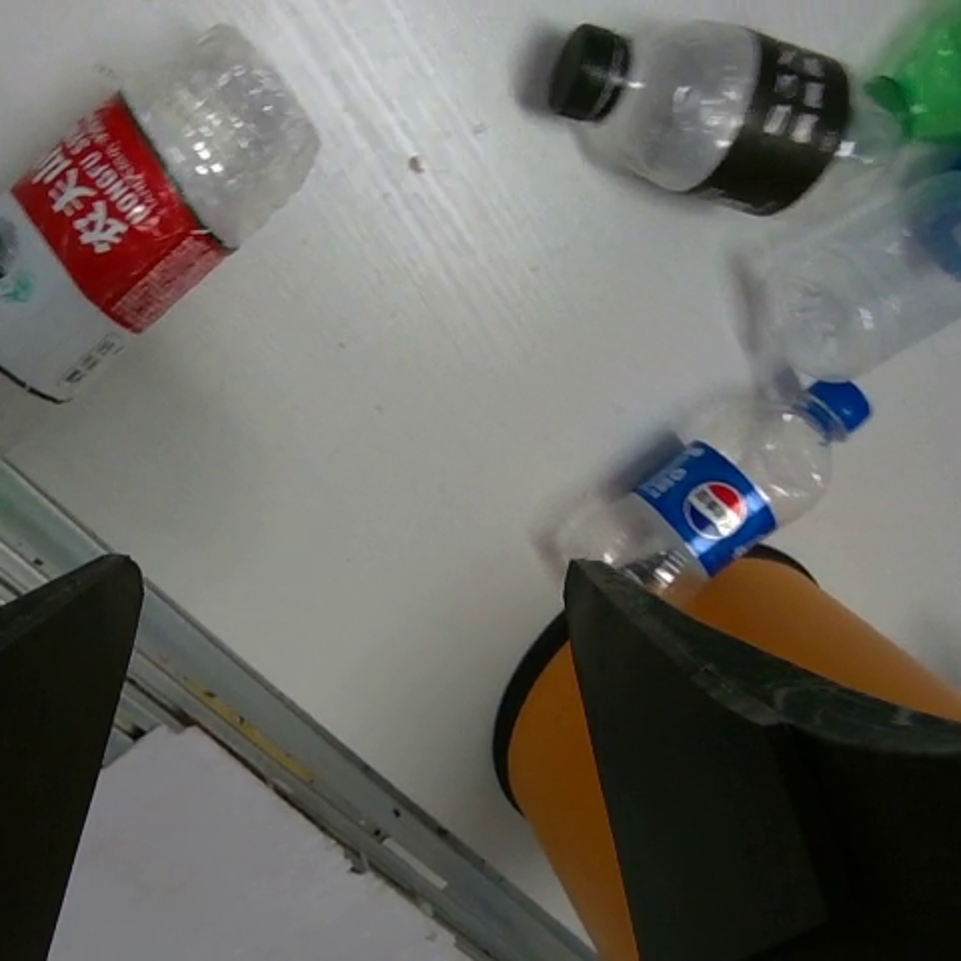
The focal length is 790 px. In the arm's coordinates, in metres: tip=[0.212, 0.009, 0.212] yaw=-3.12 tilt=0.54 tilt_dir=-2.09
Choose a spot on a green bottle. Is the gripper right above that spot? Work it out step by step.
Green bottle: at (959, 89)
Where the gripper would land: (223, 334)
Gap right in the picture ≈ 0.305 m
Gap up in the picture ≈ 0.093 m
Picture right, in the arm's axes = (cos(yaw), sin(yaw)) = (cos(-3.12), sin(-3.12)) = (-1.000, -0.022)
Picture up, in the arm's axes = (-sin(yaw), cos(yaw)) = (0.022, -1.000)
Move = gap right × picture right + gap up × picture up = 0.305 × (-1.000, -0.022) + 0.093 × (0.022, -1.000) = (-0.303, -0.100) m
Target = tip + move = (0.212, 0.009) + (-0.303, -0.100) = (-0.091, -0.091) m
Distance to move = √((-0.303)² + (-0.100)²) = 0.319 m
Lined up (within 0.02 m)? 0.319 ≥ 0.02, so no
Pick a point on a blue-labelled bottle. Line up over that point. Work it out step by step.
Blue-labelled bottle: at (749, 471)
Where the gripper would land: (223, 334)
Gap right in the picture ≈ 0.230 m
Gap up in the picture ≈ -0.067 m
Picture right, in the arm's axes = (cos(yaw), sin(yaw)) = (cos(-3.12), sin(-3.12)) = (-1.000, -0.022)
Picture up, in the arm's axes = (-sin(yaw), cos(yaw)) = (0.022, -1.000)
Move = gap right × picture right + gap up × picture up = 0.230 × (-1.000, -0.022) + (-0.067) × (0.022, -1.000) = (-0.231, 0.062) m
Target = tip + move = (0.212, 0.009) + (-0.231, 0.062) = (-0.019, 0.071) m
Distance to move = √((-0.231)² + 0.062²) = 0.239 m
Already lined up (within 0.02 m)? 0.239 ≥ 0.02, so no
